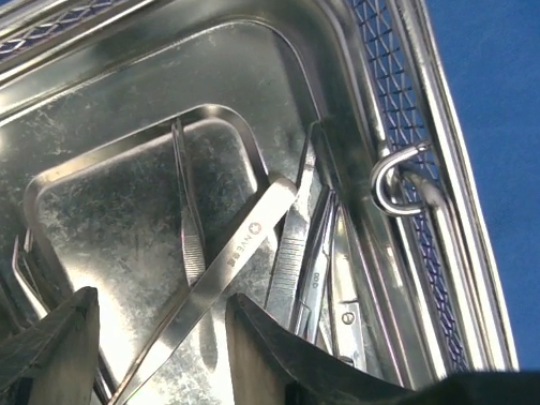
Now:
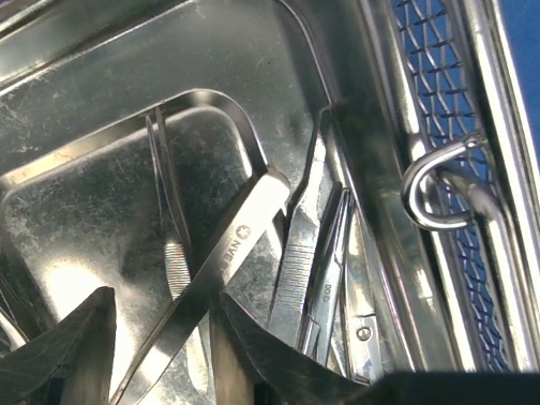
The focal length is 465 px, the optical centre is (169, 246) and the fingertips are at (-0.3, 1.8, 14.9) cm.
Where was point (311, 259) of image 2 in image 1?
[302, 251]
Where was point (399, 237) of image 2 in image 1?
[377, 234]
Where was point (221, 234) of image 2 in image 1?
[235, 229]
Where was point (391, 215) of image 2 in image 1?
[370, 215]
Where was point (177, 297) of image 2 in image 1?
[193, 283]
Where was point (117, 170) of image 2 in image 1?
[138, 171]
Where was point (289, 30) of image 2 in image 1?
[286, 57]
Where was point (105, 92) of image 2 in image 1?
[130, 105]
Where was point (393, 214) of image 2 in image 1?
[372, 214]
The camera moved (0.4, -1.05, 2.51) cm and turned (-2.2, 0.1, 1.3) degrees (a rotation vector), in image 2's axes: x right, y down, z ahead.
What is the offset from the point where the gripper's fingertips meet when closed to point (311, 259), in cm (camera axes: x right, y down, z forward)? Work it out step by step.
In image 1: (302, 251)
Lens distortion: small
Without the rotation = (302, 251) rotated by (2.2, -0.1, -1.3) degrees = (301, 230)
Shift in y = 230 - 259 = -29 px
Pixels from centre = 230 - 246 = -16 px
Depth = (focal length × move down - pixels from centre × move ahead) / shift = (465 × (-1.05) - (-16) × 2.51) / (-29) = (-488.25 - (-40.16)) / (-29) = -448.09 / (-29) = 15.5 cm
Right of the camera = (x - centre x) × depth / focal length = (311 - 169) × 15.5 / 465 = 4.7 cm
Down from the camera = (y - centre y) × depth / focal length = (259 - 246) × 15.5 / 465 = 0.4 cm
Offset = (right, down, depth) - fingertips = (4.7, 0.4, 15.5) - (-0.3, 1.8, 14.9) = (5.0, -1.4, 0.6) cm
Is that point where the fingertips would close? maybe
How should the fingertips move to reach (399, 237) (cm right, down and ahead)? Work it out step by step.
In image 1: (377, 234)
Lens distortion: small
Without the rotation = (377, 234) rotated by (2.2, -0.1, -1.3) degrees = (376, 211)
Shift in y = 211 - 237 = -26 px
Pixels from centre = 211 - 246 = -35 px
Depth = (focal length × move down - pixels from centre × move ahead) / shift = (465 × (-1.05) - (-35) × 2.51) / (-26) = (-488.25 - (-87.85)) / (-26) = -400.4 / (-26) = 15.4 cm
Right of the camera = (x - centre x) × depth / focal length = (399 - 169) × 15.4 / 465 = 7.6 cm
Down from the camera = (y - centre y) × depth / focal length = (237 - 246) × 15.4 / 465 = -0.3 cm
Offset = (right, down, depth) - fingertips = (7.6, -0.3, 15.4) - (-0.3, 1.8, 14.9) = (7.9, -2.1, 0.5) cm
Is that point where the fingertips would close? no
